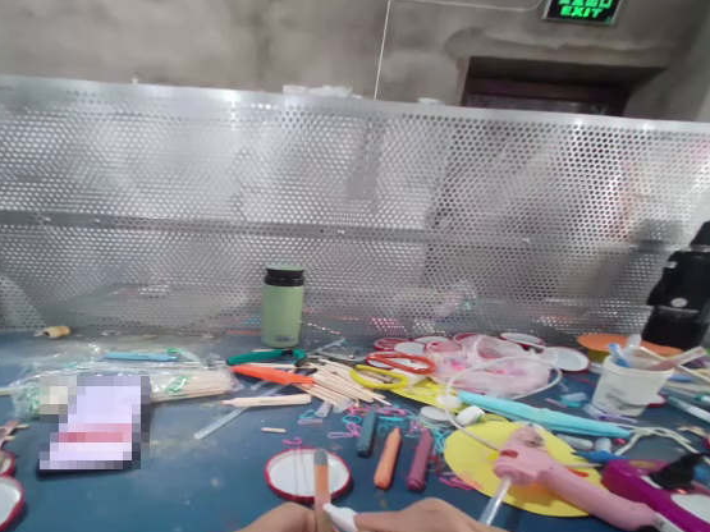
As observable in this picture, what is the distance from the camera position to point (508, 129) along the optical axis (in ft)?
2.501

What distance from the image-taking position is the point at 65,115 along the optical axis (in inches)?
23.45

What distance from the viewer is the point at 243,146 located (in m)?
0.675

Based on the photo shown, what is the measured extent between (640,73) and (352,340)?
255.4cm

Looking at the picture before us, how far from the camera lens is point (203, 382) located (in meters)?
0.449

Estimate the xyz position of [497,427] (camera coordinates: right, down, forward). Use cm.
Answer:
(15.6, 23.4, 41.8)

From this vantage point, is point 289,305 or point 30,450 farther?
point 289,305

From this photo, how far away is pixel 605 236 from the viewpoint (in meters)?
0.876

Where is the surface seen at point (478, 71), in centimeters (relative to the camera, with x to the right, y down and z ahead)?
(58.1, -122.8, 246.3)

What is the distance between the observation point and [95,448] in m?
0.291

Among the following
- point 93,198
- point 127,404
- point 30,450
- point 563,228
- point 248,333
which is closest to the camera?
point 30,450

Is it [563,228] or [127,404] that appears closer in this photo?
[127,404]

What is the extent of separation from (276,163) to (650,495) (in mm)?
706

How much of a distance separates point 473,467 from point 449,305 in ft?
2.125

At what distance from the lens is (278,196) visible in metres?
0.732

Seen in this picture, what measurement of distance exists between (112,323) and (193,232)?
30.3 centimetres

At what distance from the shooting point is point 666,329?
0.790 meters

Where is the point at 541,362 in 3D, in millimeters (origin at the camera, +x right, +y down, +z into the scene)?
(250, 175, 551)

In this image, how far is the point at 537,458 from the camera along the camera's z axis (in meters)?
0.327

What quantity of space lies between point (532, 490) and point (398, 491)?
0.109 meters

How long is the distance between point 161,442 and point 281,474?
0.440 ft

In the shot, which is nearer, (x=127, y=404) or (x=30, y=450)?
(x=30, y=450)

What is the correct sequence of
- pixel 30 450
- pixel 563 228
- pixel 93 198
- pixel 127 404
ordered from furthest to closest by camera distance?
pixel 563 228
pixel 93 198
pixel 127 404
pixel 30 450
